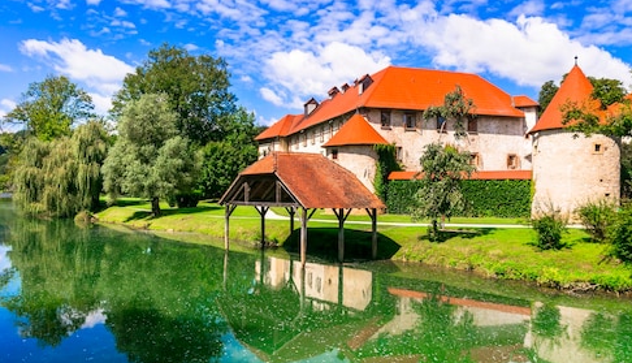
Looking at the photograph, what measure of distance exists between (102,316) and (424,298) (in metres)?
10.3

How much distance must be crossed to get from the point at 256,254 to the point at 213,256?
7.61ft

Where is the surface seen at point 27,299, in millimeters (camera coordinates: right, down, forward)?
(-9316, 3823, 14907)

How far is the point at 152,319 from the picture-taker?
13.0 meters

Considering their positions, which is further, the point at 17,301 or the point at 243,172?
the point at 243,172

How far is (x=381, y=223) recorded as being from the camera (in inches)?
1101

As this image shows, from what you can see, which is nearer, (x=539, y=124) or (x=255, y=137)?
(x=539, y=124)

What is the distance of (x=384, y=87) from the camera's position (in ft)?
126

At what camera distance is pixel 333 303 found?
1575 centimetres

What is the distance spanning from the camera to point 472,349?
460 inches

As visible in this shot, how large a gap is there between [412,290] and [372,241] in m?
5.82

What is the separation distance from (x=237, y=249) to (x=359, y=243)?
6988 mm

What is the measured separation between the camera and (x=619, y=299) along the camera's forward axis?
52.9 feet

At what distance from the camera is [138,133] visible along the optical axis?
37.2 m

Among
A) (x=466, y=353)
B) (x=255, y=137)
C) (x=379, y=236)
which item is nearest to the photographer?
(x=466, y=353)

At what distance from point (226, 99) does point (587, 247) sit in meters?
43.5

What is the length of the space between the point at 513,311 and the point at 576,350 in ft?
10.1

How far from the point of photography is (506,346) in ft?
39.3

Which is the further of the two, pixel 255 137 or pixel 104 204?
pixel 255 137

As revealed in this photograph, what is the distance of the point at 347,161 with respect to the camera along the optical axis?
1341 inches

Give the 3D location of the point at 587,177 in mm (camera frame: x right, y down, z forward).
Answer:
(14586, -231, 26253)

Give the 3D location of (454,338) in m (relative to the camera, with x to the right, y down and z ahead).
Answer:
(3.52, 4.01, 12.36)

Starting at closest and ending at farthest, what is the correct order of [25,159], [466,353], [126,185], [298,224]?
[466,353]
[298,224]
[126,185]
[25,159]
